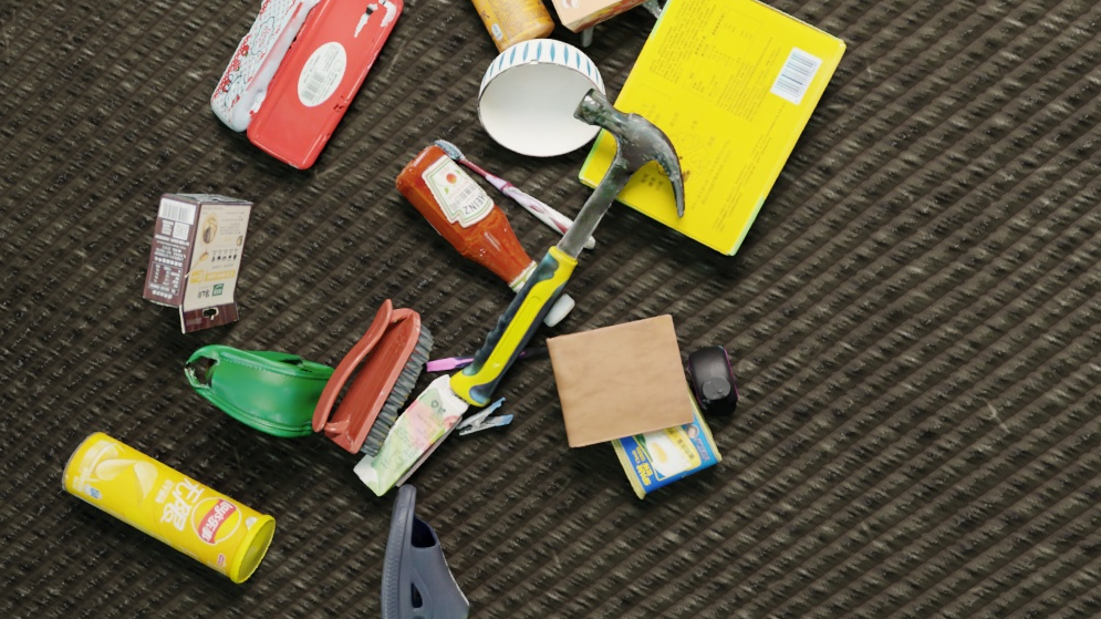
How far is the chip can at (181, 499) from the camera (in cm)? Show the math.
Opposite edges: (72, 453), (264, 556)
Real size across the view ≈ 22.4 cm
Size in pixels = √((264 − 72)² + (556 − 453)²) = 218 px
Focal length ≈ 1020 px
Distance = focal length × real size / size in pixels = 1020 × 22.4 / 218 = 104.8 cm
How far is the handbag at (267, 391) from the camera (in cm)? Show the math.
Opposite edges: (185, 364), (316, 407)
Real size across the view ≈ 13.4 cm
Size in pixels = √((316 − 185)² + (407 − 364)²) = 138 px
Distance = focal length × real size / size in pixels = 1020 × 13.4 / 138 = 99.0 cm
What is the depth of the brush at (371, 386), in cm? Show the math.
Opposite edges: (414, 310), (335, 444)
Real size across the view ≈ 14.9 cm
Size in pixels = √((414 − 335)² + (444 − 310)²) = 156 px
Distance = focal length × real size / size in pixels = 1020 × 14.9 / 156 = 97.4 cm
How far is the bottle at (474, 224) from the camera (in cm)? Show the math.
Opposite edges: (413, 158), (563, 319)
Real size across the view ≈ 21.0 cm
Size in pixels = √((563 − 413)² + (319 − 158)²) = 220 px
Distance = focal length × real size / size in pixels = 1020 × 21.0 / 220 = 97.4 cm
